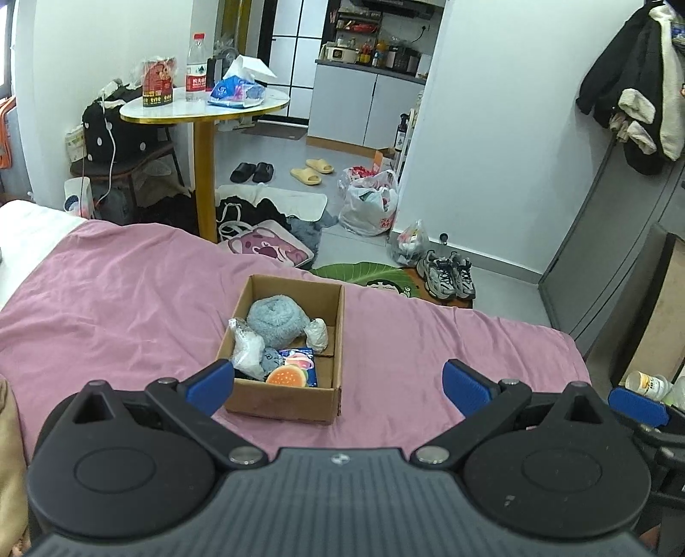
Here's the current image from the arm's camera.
(1) Does the camera see the rolled grey-blue fluffy towel near 276,321 from a shorter distance than the yellow leg near 205,178?
Solution: yes
(2) Pick the farther one: the surface at 211,280 or the surface at 212,200.
Solution: the surface at 212,200
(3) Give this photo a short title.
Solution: Robot over a bed in a small apartment
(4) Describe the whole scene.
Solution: Black robot arms with blue tips reach over a bed with a pink cover, where an open cardboard box holds fluffy grey-blue items and other small things. Beyond the bed is a cluttered room with a round table, shoes and plastic bags on the floor, and jackets hanging on the right. A kitchen area with light cabinets is visible at the back.
(5) The pink bedsheet near 107,300 vs the brown cardboard box near 282,400, which is nearer the lens?
Solution: the brown cardboard box
(6) please estimate depth for the surface at 519,164
[centimeters]
Solution: roughly 122.2 cm
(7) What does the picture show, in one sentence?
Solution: It shows a robot's black arms in front of a pink-covered bed with an open box of items on it, in a lived-in room that opens onto a kitchen.
